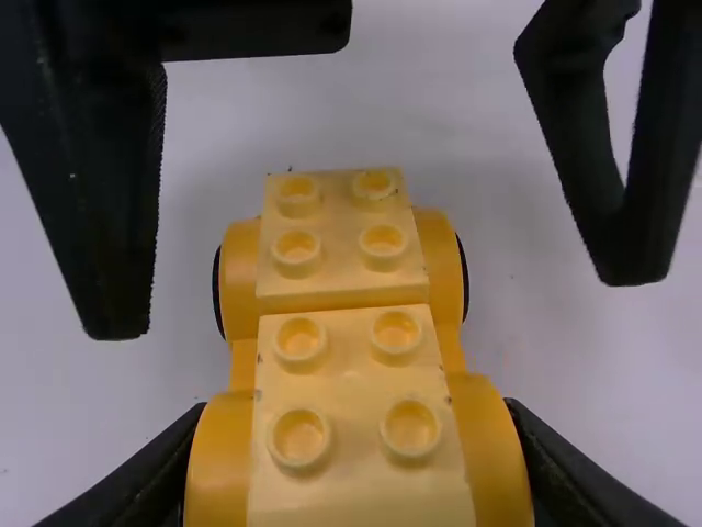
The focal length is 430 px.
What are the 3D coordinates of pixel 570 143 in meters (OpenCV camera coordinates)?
(0.052, -0.030, 0.101)

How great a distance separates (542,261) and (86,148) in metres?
0.126

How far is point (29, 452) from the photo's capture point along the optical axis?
0.340 ft

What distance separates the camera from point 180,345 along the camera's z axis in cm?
12.1

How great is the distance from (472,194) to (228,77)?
141 millimetres

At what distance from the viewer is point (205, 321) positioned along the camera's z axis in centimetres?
12.6

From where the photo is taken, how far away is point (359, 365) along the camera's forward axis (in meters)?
0.072

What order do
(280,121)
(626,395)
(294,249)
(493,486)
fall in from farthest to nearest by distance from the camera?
1. (280,121)
2. (626,395)
3. (294,249)
4. (493,486)

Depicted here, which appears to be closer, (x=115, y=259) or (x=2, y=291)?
(x=115, y=259)

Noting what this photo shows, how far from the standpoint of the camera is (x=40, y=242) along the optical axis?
14.8 centimetres

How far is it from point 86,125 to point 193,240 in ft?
0.278

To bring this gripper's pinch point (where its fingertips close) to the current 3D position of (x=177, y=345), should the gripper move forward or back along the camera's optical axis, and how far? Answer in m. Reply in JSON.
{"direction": "forward", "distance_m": 0.027}

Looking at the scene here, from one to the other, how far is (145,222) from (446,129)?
139 millimetres

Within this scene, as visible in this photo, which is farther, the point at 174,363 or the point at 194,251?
the point at 194,251

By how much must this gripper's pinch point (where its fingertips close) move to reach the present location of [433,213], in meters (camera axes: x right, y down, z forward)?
(0.019, -0.048, 0.011)

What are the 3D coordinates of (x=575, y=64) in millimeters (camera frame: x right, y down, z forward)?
(57, -53, 110)

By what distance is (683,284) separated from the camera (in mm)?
131

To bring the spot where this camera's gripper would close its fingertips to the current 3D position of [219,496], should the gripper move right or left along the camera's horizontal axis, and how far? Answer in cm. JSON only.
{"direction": "left", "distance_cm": 1.9}

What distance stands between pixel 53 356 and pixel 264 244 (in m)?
0.081

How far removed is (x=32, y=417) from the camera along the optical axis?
4.30 inches

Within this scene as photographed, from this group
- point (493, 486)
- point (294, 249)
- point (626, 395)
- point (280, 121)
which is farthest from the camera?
point (280, 121)

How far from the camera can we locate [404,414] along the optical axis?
0.217 ft

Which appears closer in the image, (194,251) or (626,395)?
(626,395)

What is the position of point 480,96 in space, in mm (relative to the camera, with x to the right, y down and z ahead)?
(60, -81, 201)

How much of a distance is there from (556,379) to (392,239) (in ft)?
0.210

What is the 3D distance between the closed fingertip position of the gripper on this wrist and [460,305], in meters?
0.035

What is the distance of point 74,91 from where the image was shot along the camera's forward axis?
0.203ft
